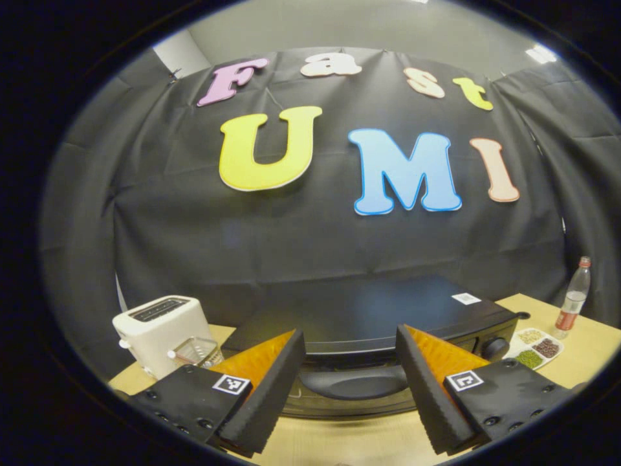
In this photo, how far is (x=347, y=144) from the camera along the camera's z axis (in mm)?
589

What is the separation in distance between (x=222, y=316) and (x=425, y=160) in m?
0.893

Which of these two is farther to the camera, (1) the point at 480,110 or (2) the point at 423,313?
(1) the point at 480,110

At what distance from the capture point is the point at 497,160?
20.55 inches

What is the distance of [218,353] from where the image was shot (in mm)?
327

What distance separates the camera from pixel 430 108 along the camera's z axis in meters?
0.576

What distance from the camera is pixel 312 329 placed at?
0.223 metres

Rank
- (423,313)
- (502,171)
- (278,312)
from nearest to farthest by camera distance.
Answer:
(423,313) < (278,312) < (502,171)

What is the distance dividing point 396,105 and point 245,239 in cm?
75.0

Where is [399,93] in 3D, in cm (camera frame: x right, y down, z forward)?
(32.2, -64.6, 59.4)

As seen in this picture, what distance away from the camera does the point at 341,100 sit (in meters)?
0.609

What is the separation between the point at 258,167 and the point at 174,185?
0.330 metres

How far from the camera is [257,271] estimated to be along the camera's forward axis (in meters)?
0.583

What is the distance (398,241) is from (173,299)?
2.098ft

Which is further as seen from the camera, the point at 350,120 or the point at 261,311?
the point at 350,120

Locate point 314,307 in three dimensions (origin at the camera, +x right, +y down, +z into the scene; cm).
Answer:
(0.3, 12.9, 29.7)

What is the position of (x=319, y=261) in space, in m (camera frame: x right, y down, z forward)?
(0.025, 0.091, 0.574)

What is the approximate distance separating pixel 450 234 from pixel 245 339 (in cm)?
62.4

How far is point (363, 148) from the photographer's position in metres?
0.583

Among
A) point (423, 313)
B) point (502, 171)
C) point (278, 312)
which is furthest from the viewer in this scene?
point (502, 171)

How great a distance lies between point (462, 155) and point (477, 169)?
81mm

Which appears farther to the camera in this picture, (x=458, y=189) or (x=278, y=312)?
(x=458, y=189)

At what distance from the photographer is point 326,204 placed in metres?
0.581
